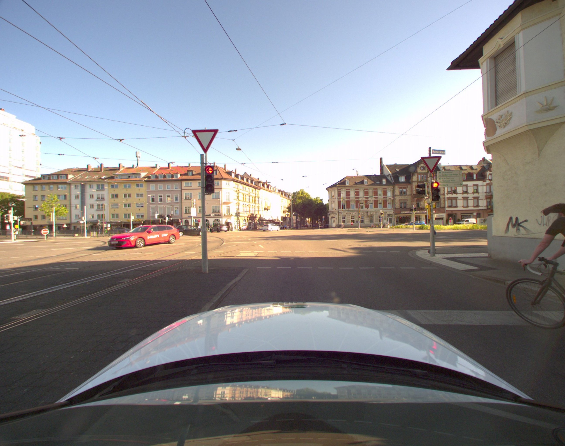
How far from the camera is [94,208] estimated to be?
58526 millimetres

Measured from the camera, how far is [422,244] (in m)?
13.5

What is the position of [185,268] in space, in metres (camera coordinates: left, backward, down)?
(3.30, -6.91, 1.52)

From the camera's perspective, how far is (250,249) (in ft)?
38.9

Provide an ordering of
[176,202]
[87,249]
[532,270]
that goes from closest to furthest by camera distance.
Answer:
[532,270], [87,249], [176,202]

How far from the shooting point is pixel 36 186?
59036 mm

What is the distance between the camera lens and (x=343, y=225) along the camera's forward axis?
52424 millimetres

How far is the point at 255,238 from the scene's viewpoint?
19.6 meters

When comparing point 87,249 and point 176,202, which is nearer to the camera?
point 87,249

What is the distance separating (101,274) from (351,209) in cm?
5626

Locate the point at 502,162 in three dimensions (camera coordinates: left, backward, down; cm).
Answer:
(-734, -717, -200)

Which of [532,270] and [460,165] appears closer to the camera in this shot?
[532,270]

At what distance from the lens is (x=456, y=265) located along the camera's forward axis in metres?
7.11

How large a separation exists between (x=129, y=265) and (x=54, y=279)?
77.7 inches

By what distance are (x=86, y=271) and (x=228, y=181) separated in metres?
54.6

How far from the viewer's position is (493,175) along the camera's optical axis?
24.6 ft

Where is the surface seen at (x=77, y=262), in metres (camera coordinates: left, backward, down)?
(8.49, -8.58, 1.64)

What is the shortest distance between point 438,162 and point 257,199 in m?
68.9

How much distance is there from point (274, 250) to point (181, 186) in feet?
185

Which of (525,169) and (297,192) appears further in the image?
(297,192)

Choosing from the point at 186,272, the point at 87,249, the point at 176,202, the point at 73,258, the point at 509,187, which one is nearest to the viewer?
the point at 186,272

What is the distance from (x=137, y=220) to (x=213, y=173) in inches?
2491

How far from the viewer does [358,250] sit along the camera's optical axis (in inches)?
437
